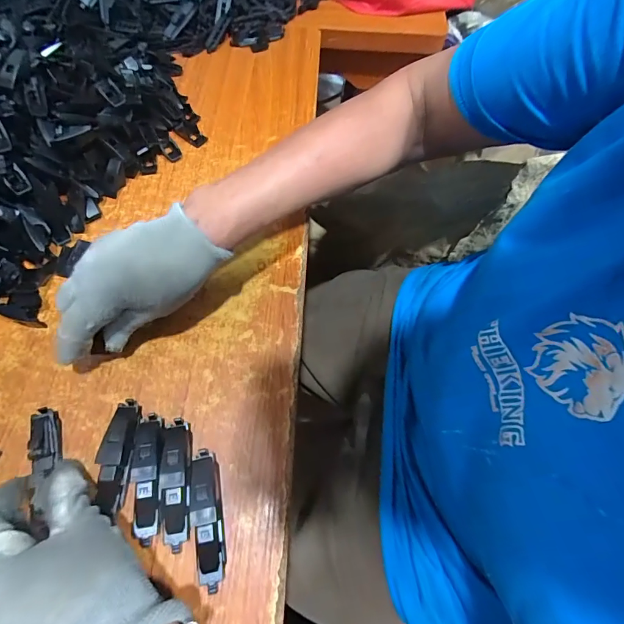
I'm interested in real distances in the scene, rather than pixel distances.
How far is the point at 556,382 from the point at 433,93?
0.741 ft

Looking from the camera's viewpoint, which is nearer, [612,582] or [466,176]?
[612,582]

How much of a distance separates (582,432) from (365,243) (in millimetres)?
398

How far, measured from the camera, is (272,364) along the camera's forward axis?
1.096 ft

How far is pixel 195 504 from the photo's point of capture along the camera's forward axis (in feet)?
0.903

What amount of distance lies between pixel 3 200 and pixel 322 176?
29.6cm

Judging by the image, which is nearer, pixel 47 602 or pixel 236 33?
pixel 47 602

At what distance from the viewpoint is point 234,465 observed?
0.303 m

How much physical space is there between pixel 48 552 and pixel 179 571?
0.088 m

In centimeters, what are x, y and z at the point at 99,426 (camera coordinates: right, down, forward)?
(-16.8, 8.7, 30.7)

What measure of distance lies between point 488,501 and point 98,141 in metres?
0.460

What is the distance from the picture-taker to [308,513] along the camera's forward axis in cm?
37.5

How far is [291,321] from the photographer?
0.352 metres

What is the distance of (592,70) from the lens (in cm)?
21.3

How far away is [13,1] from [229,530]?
0.703m

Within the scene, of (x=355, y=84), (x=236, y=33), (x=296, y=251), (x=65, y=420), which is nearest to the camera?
(x=65, y=420)

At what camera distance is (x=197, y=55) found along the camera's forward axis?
0.494 meters

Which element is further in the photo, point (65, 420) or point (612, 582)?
point (65, 420)

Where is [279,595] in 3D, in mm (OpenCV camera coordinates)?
(-23, 181, 275)

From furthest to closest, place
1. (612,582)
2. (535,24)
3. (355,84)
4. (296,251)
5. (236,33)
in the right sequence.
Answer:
1. (355,84)
2. (236,33)
3. (296,251)
4. (535,24)
5. (612,582)

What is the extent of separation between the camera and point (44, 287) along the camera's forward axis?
34.7 cm

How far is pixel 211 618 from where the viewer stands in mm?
269

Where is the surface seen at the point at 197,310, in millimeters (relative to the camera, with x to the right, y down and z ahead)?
(-106, -3, 349)
